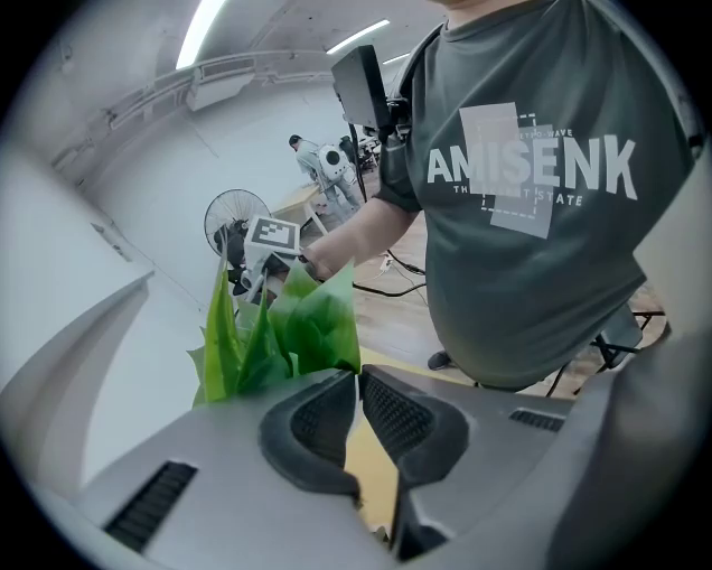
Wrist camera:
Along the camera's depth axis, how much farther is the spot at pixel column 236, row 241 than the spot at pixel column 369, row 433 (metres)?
1.74
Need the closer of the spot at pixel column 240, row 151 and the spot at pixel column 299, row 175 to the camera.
spot at pixel column 240, row 151
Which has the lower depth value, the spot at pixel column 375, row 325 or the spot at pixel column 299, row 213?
spot at pixel column 375, row 325
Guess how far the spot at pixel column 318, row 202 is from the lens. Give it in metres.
3.23
